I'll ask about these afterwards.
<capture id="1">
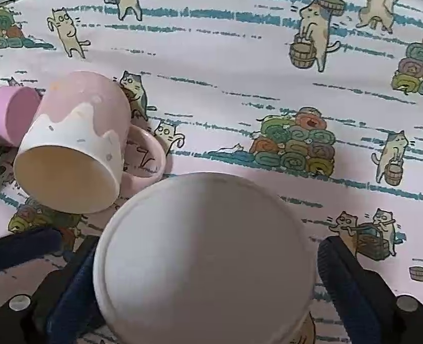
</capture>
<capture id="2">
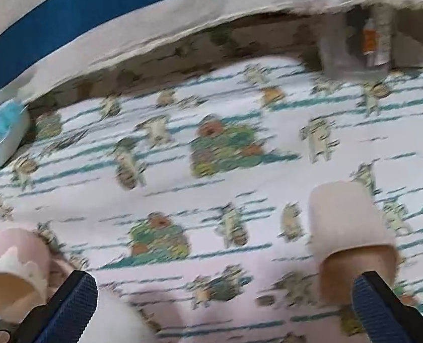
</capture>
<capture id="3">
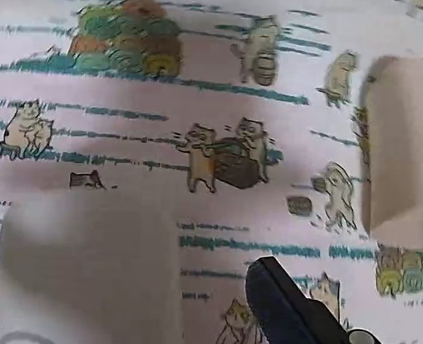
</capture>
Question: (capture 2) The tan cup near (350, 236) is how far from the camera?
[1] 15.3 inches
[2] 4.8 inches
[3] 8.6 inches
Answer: [3] 8.6 inches

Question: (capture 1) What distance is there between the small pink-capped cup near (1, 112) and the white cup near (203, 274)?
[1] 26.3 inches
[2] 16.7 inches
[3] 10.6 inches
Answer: [3] 10.6 inches

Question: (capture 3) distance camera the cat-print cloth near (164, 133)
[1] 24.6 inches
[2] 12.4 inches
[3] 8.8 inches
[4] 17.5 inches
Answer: [3] 8.8 inches

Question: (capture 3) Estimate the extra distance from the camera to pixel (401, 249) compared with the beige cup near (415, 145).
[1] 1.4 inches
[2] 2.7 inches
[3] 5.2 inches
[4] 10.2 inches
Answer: [1] 1.4 inches

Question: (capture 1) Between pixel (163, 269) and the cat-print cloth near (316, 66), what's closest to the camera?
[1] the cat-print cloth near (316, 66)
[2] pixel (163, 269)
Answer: [2] pixel (163, 269)

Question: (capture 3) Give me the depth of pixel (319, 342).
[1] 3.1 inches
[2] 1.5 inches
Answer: [1] 3.1 inches

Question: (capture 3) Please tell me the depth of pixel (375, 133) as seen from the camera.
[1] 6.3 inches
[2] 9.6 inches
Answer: [2] 9.6 inches

